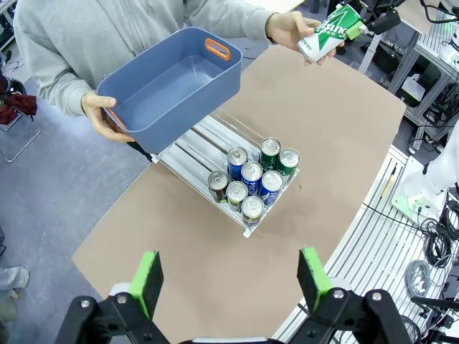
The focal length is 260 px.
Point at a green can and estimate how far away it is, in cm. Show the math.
Pixel: (270, 147)
Edge pixels: (259, 153), (278, 155)
Apparent size = sqrt((278 - 259)^2 + (155 - 153)^2) = 19 px
True size ≈ 4.6 cm
Depth = focal length * true size / apparent size = 260 * 4.6 / 19 = 62.9 cm
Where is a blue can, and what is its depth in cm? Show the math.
Pixel: (271, 180)
Edge pixels: (261, 186), (281, 190)
Apparent size = sqrt((281 - 261)^2 + (190 - 186)^2) = 20 px
True size ≈ 4.7 cm
Depth = focal length * true size / apparent size = 260 * 4.7 / 20 = 61.1 cm
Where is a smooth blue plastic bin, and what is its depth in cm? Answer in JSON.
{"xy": [181, 79], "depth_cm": 59.2}
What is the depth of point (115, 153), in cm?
181.4
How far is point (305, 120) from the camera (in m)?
0.82
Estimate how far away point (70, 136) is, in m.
1.90
